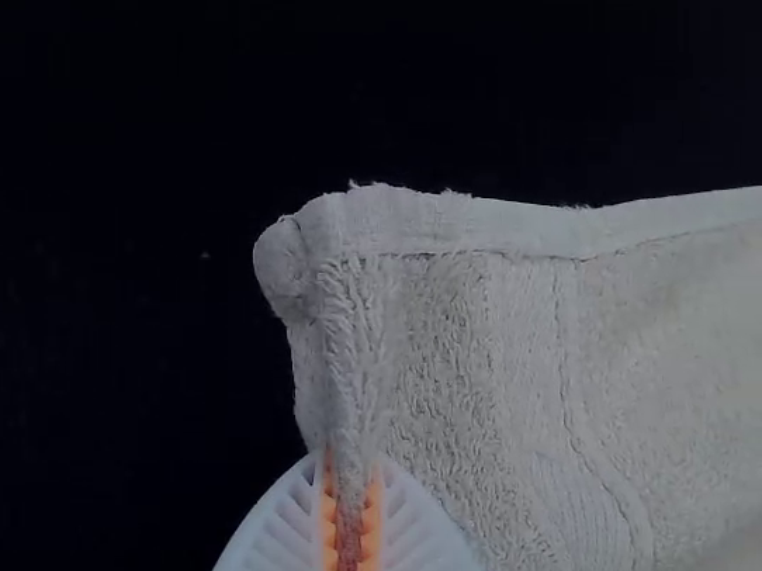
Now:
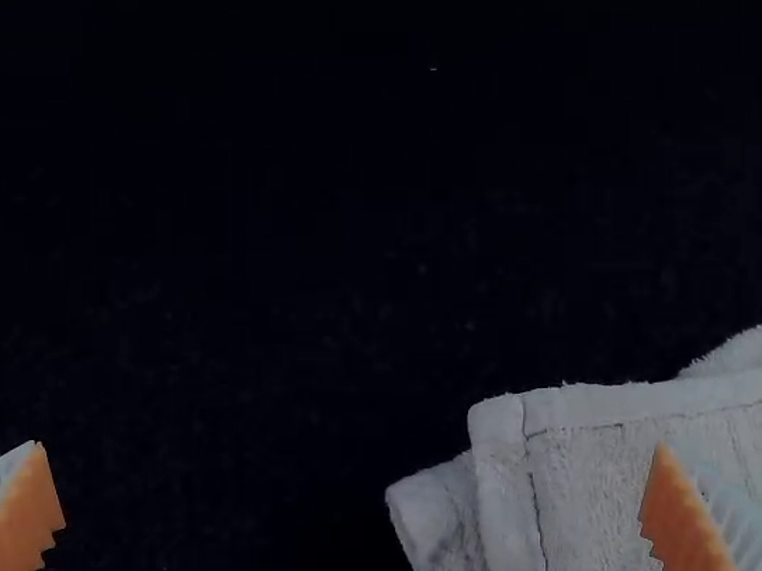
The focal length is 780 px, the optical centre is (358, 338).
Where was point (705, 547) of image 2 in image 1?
on the gripper
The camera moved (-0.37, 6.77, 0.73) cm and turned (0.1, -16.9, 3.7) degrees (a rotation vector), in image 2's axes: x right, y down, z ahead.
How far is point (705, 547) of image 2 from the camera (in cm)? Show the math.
Match in image 1: it moves with the camera, so can't triangulate
Depth by eye ≈ 9.8 cm
